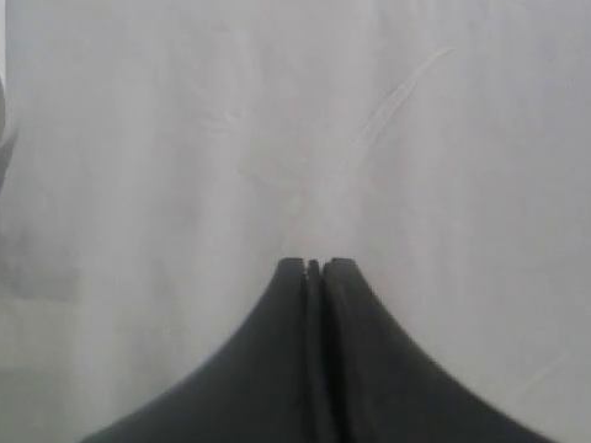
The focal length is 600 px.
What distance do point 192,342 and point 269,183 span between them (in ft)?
0.663

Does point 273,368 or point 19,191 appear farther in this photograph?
point 19,191

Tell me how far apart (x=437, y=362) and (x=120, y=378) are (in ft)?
1.315

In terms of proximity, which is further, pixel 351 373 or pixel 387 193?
pixel 387 193

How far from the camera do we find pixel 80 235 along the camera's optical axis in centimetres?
66.9

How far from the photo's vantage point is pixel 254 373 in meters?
0.076

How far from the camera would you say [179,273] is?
0.706 metres

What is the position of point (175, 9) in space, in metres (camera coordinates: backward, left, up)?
(-0.662, 0.133, 0.235)

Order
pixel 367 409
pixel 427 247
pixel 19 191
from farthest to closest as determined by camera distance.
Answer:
pixel 427 247, pixel 19 191, pixel 367 409

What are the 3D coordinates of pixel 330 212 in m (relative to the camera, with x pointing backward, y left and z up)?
(-0.748, -0.043, 0.011)

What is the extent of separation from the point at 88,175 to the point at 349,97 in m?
0.314

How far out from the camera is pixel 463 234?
80.7cm

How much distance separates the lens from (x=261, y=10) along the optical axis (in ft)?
2.262

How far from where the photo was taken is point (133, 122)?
0.667 m

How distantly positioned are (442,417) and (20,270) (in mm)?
666

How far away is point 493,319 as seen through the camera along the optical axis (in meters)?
0.839

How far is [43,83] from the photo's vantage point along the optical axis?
63.7cm

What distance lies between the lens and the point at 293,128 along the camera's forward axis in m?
0.720

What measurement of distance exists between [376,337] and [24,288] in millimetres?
649

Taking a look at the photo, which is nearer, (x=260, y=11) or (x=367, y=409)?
(x=367, y=409)

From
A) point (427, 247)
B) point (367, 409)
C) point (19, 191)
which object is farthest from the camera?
point (427, 247)

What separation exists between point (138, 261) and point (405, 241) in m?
0.330

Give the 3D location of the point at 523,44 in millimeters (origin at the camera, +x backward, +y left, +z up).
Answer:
(-796, -310, 239)
